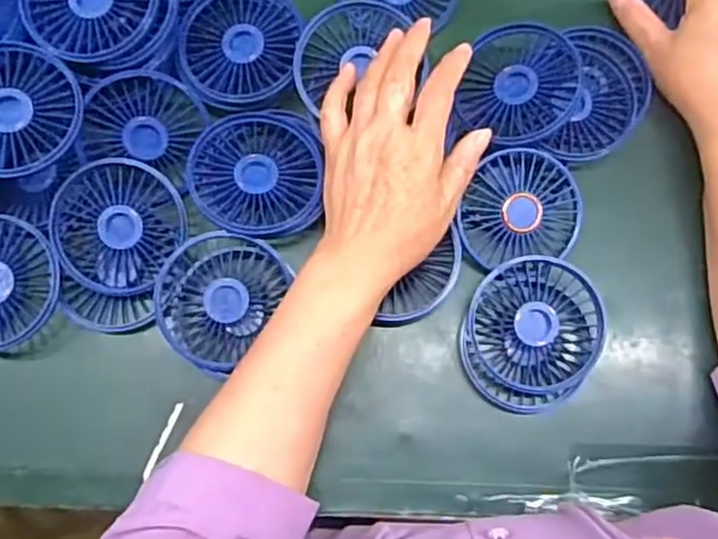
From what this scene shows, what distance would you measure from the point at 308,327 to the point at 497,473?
0.163 metres

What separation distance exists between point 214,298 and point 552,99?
26.4cm

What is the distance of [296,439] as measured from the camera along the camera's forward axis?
0.417 metres

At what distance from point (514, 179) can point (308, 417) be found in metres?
0.210

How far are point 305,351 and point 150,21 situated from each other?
9.30 inches

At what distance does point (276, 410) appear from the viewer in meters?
0.406

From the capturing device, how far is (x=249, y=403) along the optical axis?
406mm

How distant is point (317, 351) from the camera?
1.356 feet

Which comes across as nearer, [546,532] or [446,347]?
[546,532]

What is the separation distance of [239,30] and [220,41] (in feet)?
0.051

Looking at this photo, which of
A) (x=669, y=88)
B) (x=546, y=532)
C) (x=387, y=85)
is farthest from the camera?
(x=669, y=88)

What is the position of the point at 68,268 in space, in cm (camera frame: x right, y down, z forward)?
(-19.3, -0.1, 46.1)

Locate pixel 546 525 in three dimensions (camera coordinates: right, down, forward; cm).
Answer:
(10.5, 14.3, 38.4)

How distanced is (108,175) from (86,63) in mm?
73

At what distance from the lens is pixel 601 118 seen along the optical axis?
486 millimetres

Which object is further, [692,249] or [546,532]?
[692,249]

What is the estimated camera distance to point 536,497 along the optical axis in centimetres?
45.4

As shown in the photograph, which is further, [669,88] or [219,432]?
[669,88]

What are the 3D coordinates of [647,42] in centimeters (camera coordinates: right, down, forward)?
(20.4, -16.1, 48.5)

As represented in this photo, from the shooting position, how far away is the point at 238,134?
472 mm

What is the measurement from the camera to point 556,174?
47.0 cm

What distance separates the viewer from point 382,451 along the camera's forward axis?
457 mm

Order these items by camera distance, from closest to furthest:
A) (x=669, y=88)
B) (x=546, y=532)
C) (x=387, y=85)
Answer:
(x=546, y=532) < (x=387, y=85) < (x=669, y=88)
